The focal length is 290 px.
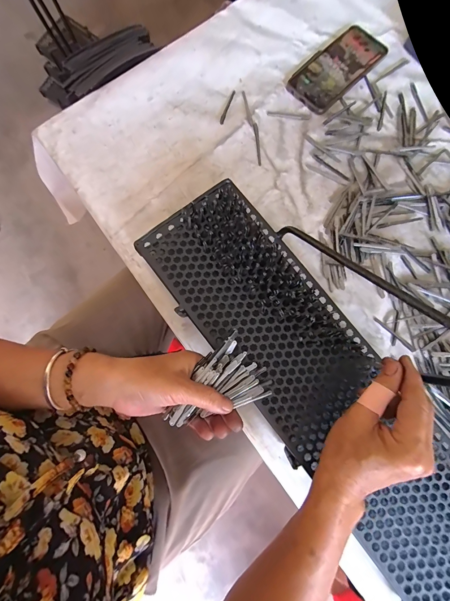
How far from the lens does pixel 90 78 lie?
0.445 meters

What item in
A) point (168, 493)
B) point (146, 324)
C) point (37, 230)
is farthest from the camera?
point (37, 230)

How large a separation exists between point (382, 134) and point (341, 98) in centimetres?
8.5

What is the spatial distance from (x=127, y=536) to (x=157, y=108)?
57.4 centimetres

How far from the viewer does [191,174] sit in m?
0.422

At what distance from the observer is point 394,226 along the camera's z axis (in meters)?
0.416

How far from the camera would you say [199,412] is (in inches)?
11.51

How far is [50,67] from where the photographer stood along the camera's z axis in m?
1.008

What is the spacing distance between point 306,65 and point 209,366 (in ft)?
1.637

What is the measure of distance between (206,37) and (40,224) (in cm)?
87.2

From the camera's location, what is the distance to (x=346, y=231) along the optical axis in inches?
16.08

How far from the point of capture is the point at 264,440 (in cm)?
36.3

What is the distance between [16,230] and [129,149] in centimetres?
86.0

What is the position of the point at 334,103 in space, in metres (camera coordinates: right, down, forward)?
(0.172, -0.311, 0.450)

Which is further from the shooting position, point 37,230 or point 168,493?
point 37,230

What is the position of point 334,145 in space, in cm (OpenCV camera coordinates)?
(17.0, -23.9, 44.2)

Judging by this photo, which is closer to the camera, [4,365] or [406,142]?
[4,365]

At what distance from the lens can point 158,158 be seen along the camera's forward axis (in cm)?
42.8

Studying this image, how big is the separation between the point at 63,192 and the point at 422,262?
632 millimetres

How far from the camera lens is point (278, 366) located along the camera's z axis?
0.318 meters

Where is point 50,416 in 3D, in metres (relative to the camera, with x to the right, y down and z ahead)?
(-0.201, 0.133, 0.329)

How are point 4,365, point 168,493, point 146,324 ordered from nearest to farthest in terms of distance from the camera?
point 4,365 < point 168,493 < point 146,324

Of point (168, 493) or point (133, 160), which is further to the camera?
point (133, 160)
